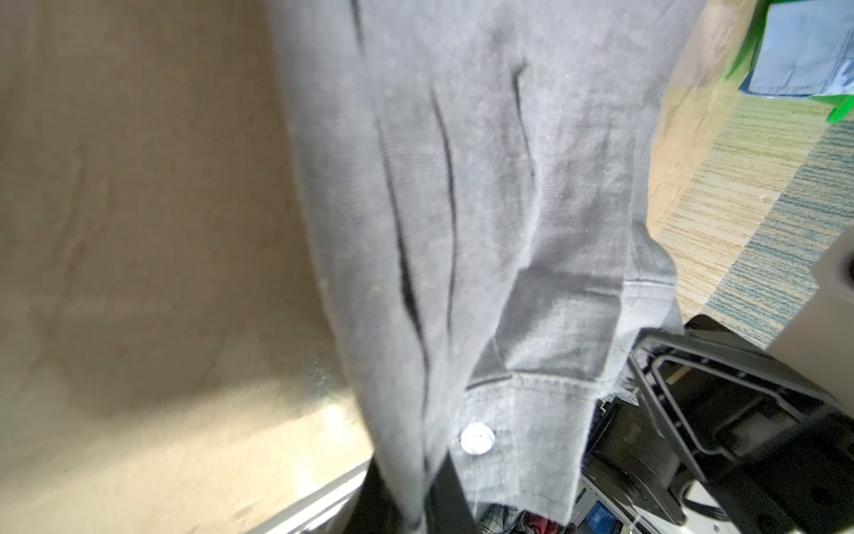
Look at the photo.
Estimate the width of the button: is it above 30 mm? True or false? -> False
To be at the grey cloth at [476, 82], must the button go farther from the camera or closer to it? -> Closer
